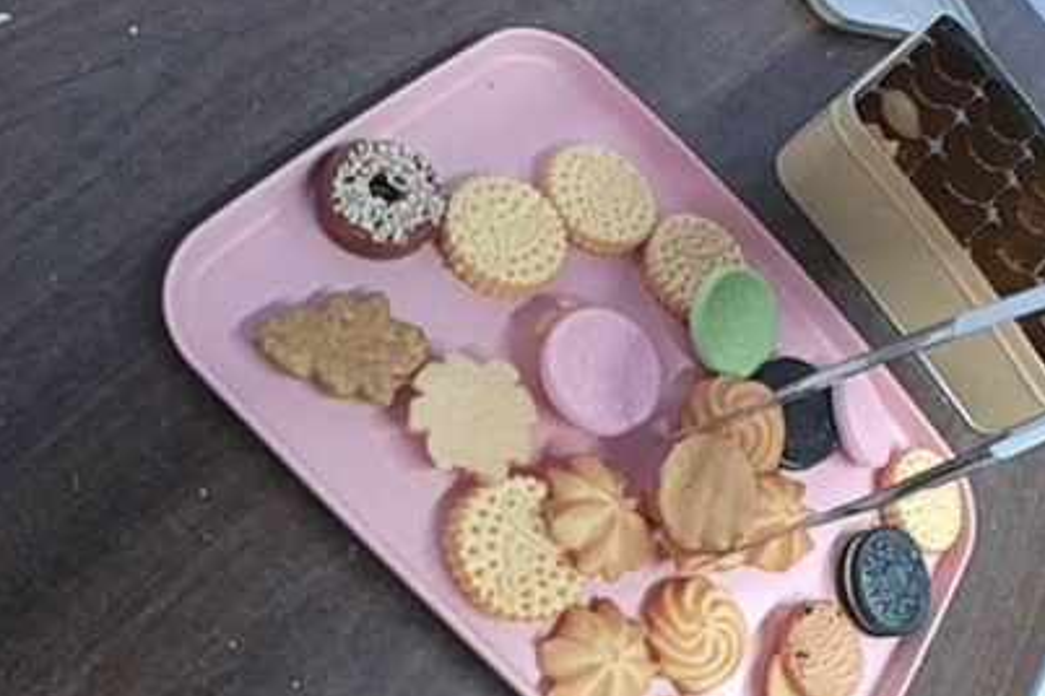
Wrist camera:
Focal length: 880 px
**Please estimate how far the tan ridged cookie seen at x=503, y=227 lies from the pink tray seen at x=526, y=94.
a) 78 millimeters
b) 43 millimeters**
a) 78 millimeters

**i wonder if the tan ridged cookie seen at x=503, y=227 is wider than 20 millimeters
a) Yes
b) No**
a) Yes

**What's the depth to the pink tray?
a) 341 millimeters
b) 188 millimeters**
a) 341 millimeters

